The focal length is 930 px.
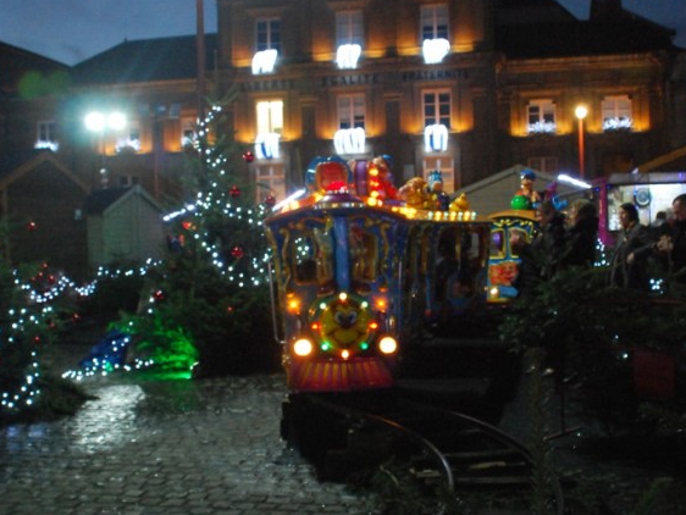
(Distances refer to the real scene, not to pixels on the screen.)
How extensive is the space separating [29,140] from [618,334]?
50.1 meters

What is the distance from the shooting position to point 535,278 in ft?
33.8

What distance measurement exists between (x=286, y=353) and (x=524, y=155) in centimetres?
3506

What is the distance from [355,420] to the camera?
994 centimetres

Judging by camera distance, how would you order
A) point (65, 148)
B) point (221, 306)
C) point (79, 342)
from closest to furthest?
point (221, 306) < point (79, 342) < point (65, 148)

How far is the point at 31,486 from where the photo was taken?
341 inches

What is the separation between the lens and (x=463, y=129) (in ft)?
142

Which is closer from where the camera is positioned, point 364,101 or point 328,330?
point 328,330

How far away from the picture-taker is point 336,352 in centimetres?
1029

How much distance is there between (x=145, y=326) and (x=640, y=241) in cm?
929

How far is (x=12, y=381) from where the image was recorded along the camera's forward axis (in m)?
11.9

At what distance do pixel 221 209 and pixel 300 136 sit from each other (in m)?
27.5

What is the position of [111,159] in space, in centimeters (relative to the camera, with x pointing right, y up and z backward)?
(-1238, 526, -5008)

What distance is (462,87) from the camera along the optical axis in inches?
1713

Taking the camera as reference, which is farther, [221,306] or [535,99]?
[535,99]

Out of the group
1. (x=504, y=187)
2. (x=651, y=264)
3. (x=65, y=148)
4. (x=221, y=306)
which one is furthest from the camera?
(x=65, y=148)

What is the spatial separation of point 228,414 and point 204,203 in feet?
21.7

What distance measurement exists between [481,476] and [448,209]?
7559 mm

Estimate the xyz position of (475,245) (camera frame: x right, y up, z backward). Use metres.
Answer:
(2.29, 0.20, -16.03)

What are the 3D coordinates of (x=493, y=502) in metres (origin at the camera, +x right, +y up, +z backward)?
(1.18, -1.92, -7.26)

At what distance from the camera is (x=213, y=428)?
11.2 metres

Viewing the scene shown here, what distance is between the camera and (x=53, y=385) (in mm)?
12552

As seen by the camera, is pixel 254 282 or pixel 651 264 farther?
pixel 254 282
